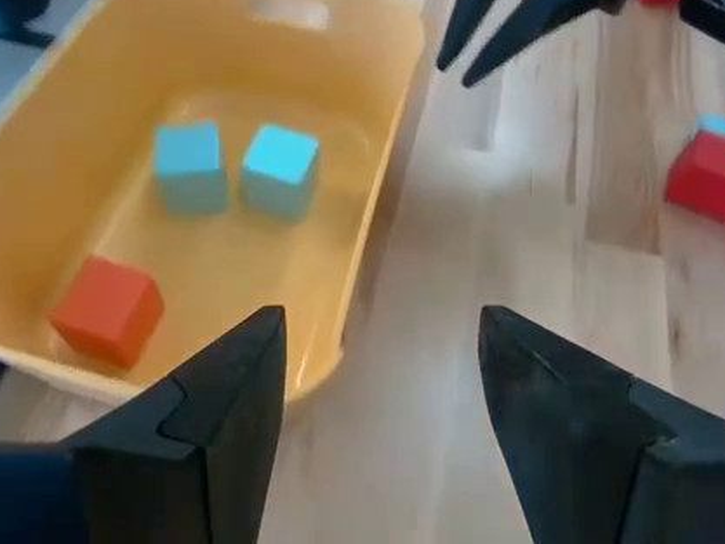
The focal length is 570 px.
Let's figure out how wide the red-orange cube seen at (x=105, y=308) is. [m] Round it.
I'd estimate 0.04 meters.
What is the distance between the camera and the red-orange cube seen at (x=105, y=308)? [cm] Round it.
It's roughly 22 centimeters from the lens.
